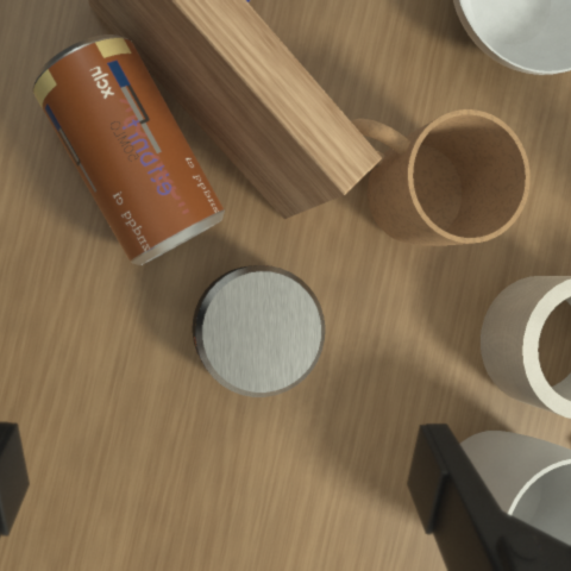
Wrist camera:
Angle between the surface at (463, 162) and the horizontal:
85 deg
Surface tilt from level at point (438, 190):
0 deg
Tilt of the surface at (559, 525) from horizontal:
83 deg
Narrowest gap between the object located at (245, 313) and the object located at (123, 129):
3.2 cm
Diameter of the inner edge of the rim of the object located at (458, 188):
7.5 cm
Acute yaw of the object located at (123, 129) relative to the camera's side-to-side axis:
61 deg
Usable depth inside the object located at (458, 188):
6.7 cm
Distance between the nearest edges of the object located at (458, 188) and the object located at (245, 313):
7.2 cm
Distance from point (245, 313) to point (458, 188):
18.9 cm
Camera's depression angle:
76 deg
